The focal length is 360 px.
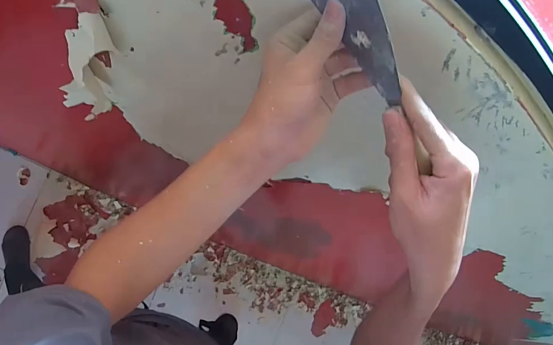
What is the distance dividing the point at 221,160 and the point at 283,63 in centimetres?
8.6

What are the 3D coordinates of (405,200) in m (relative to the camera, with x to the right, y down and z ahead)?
(0.088, 0.017, 0.229)

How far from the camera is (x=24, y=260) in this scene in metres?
1.053

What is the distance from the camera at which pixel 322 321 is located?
1.596 metres

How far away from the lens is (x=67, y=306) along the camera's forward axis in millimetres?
243

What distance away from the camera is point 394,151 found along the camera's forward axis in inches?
9.17

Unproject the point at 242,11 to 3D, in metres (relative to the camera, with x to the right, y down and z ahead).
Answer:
(-0.025, -0.144, 0.294)

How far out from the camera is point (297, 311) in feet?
5.146

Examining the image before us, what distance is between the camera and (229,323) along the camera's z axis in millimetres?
1403

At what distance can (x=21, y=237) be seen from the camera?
3.509 feet

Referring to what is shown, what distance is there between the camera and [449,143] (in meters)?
0.218

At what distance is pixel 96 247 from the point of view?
0.278 metres

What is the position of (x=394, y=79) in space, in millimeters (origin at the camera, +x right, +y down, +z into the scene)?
(82, -62, 227)

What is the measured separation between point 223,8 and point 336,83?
0.398 feet

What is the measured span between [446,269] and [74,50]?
420 mm
